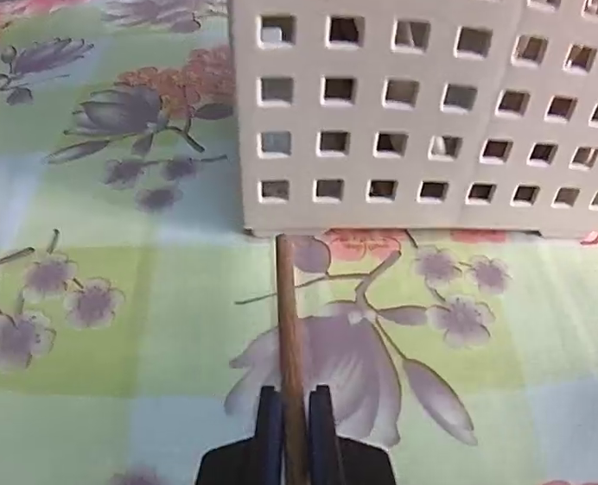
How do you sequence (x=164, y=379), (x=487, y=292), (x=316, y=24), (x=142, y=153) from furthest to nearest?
(x=142, y=153) → (x=487, y=292) → (x=164, y=379) → (x=316, y=24)

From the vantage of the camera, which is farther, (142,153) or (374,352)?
(142,153)

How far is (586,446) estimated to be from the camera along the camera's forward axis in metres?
0.13

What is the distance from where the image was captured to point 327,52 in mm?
130

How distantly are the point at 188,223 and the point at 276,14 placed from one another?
88 millimetres

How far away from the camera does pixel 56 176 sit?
204 millimetres

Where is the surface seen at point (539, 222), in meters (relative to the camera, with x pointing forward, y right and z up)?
(0.180, 0.087, 0.008)

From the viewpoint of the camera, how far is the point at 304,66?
0.13 m

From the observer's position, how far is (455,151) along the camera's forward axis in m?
0.16

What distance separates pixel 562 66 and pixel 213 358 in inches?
5.16

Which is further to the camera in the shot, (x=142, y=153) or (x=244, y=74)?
(x=142, y=153)

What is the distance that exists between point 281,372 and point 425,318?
0.05 m

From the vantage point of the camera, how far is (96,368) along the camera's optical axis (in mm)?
146

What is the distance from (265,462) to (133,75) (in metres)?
0.23

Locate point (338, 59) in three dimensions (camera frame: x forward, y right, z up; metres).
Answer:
(0.132, 0.010, 0.047)

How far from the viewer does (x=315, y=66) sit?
0.436ft

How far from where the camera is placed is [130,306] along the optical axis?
0.16 meters
